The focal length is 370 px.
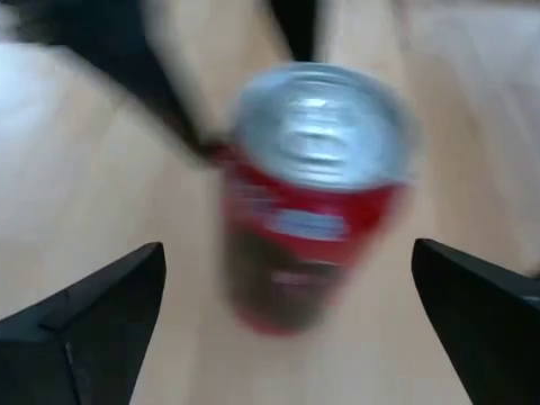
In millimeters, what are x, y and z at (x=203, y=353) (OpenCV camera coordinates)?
(-34, 76, 181)

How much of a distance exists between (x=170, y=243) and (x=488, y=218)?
0.210 m

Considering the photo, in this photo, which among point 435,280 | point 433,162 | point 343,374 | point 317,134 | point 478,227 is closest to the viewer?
point 435,280

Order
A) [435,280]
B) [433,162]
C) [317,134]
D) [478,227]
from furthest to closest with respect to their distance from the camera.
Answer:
1. [433,162]
2. [478,227]
3. [317,134]
4. [435,280]

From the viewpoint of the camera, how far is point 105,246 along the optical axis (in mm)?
210

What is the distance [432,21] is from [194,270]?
0.383 metres

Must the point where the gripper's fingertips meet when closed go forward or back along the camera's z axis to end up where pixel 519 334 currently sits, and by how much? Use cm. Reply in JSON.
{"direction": "back", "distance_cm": 3.9}

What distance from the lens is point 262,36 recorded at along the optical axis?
1.182 ft

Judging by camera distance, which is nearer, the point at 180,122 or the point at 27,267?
the point at 180,122

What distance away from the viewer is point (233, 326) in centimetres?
19.1

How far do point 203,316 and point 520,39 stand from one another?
1.432 ft

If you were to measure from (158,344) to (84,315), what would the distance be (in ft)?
0.424

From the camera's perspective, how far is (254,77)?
1.051ft

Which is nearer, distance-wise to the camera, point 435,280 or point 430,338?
point 435,280

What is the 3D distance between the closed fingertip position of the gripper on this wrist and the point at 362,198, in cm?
3.1

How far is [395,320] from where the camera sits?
202 mm

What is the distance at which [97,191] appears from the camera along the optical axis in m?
0.233

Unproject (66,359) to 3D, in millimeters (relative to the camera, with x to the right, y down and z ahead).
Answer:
(-35, 27, 61)

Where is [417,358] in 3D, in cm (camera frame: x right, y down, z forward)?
(7.6, 8.0, 19.2)

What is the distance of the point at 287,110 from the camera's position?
124 millimetres

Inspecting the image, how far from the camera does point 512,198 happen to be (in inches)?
10.38

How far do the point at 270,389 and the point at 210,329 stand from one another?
0.042m

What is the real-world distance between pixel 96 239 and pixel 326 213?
156 millimetres

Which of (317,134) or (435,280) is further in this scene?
(317,134)

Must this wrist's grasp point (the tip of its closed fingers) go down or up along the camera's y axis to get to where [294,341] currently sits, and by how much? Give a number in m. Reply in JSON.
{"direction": "down", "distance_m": 0.053}

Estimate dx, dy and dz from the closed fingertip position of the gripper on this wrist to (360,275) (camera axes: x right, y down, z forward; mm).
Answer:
(47, 24, 107)

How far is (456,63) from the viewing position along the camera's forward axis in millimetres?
363
